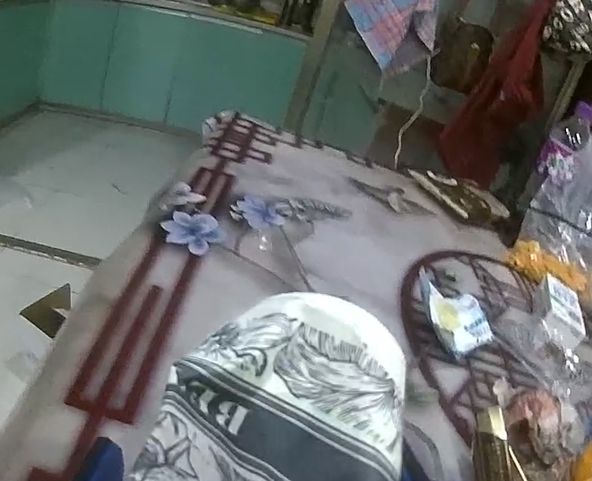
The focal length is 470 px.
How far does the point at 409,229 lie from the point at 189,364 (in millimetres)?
516

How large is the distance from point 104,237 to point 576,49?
158.2 cm

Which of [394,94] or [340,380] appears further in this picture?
[394,94]

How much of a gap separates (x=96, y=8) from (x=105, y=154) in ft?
3.00

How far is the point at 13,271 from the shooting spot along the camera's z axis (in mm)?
1304

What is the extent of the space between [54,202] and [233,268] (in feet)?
5.29

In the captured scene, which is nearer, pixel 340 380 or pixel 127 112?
pixel 340 380

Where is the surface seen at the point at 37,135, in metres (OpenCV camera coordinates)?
(-1.339, -0.609, 2.184)

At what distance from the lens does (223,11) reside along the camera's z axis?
2.46 metres

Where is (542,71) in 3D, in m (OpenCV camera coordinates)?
(0.660, -0.477, 1.083)

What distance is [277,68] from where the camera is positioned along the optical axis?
2491mm

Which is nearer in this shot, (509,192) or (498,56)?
(498,56)

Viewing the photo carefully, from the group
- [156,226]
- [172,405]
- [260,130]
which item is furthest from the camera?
[260,130]

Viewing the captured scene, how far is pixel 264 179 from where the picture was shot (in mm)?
560

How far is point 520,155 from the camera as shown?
123.0 cm

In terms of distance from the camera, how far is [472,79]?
108.4cm

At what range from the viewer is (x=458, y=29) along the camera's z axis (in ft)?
3.42

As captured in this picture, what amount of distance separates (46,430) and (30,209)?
5.515 ft

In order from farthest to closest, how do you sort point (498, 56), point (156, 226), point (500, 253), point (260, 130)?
point (498, 56) > point (260, 130) > point (500, 253) > point (156, 226)

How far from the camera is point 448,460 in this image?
0.920ft

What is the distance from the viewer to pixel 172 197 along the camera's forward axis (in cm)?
45.5

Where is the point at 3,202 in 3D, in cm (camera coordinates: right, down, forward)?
(-113.2, -19.3, 159.0)

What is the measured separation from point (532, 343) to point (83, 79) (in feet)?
8.92
